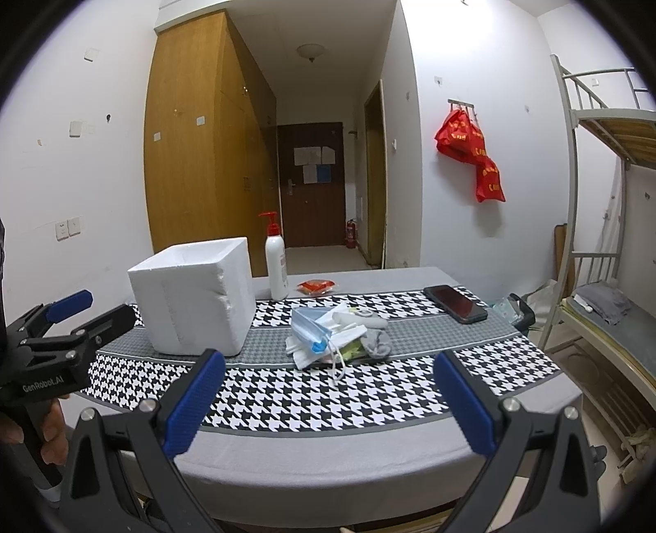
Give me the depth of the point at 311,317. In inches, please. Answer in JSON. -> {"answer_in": 15.7}
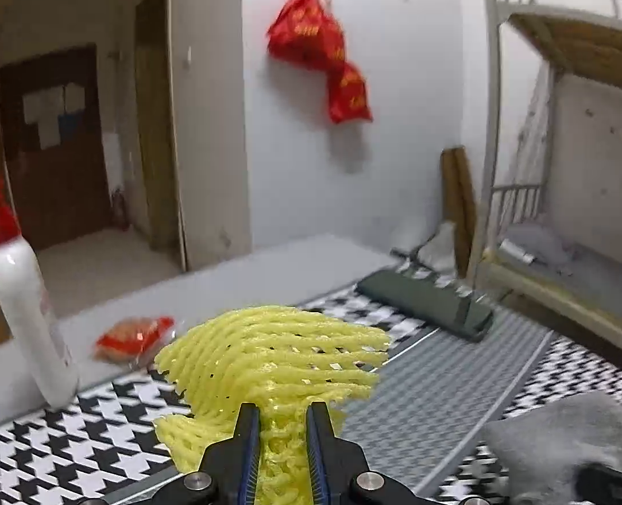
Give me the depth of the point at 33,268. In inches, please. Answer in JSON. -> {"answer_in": 8.4}
